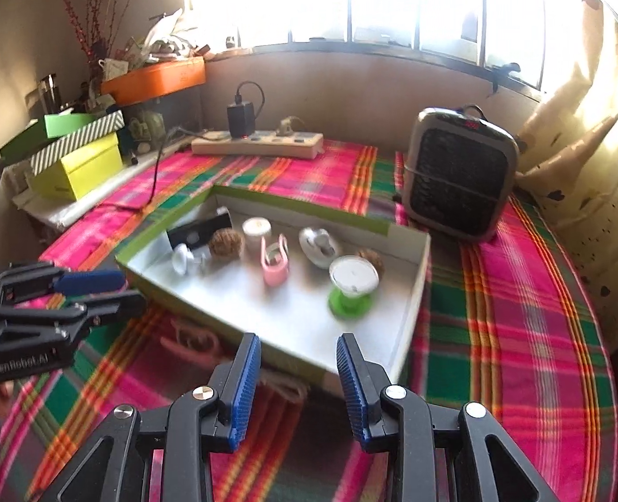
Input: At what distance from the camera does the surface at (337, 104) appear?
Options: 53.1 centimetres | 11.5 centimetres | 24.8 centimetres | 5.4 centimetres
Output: 53.1 centimetres
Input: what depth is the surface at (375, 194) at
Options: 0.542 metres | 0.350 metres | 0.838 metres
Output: 0.350 metres
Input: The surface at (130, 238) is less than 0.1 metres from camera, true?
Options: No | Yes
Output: No
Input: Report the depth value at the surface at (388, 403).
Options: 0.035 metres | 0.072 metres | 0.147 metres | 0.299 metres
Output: 0.072 metres
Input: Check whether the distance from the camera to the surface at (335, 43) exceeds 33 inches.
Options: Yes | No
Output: No
